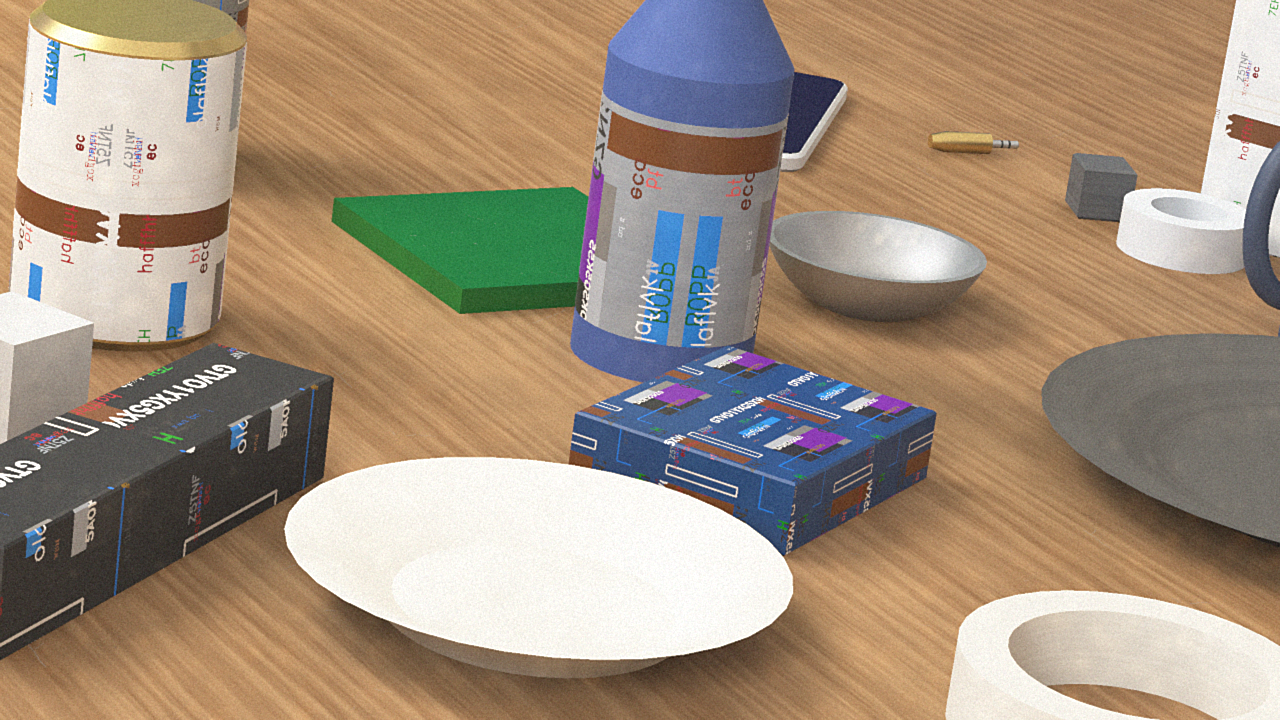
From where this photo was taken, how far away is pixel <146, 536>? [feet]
In camera coordinates, pixel <146, 536> has a depth of 3.6 ft.
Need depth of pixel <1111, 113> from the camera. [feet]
Pixel <1111, 113> has a depth from the camera of 5.8 ft.
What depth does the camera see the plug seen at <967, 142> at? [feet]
The distance from the camera to the plug seen at <967, 142> is 5.5 ft.
